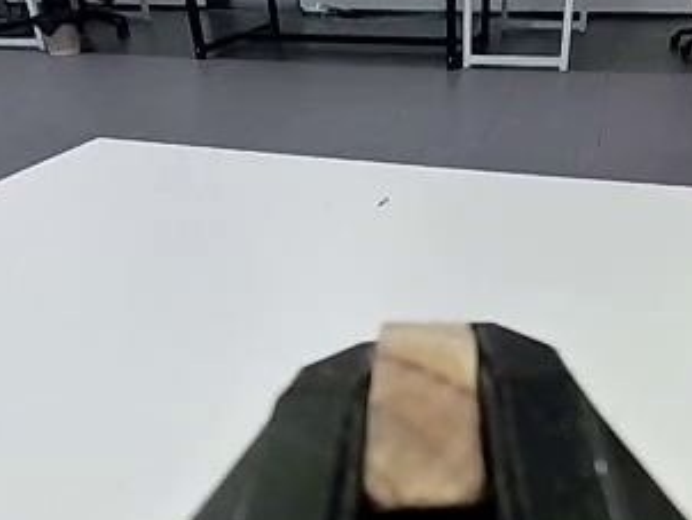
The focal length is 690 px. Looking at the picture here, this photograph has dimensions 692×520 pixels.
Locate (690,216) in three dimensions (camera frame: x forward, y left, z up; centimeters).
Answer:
(40.9, -20.7, 2.6)

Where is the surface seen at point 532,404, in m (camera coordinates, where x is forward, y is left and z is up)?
(0.069, -0.019, -0.015)

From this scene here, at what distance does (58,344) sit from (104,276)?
6.6 cm

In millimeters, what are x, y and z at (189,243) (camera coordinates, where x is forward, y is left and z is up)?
(422, 93, 9)

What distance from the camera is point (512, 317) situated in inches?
12.91

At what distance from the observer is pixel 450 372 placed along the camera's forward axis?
7.6 cm

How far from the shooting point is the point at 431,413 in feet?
0.233

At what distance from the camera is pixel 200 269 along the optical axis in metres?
0.394

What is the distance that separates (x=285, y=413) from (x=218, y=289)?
0.305 m

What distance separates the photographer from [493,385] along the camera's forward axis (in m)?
0.072

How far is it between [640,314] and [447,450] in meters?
0.288

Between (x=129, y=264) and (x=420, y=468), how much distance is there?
0.361 m

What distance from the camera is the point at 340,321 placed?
1.100ft

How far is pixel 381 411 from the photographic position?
7.2cm

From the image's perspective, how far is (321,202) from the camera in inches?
18.22

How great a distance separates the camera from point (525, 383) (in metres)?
0.072
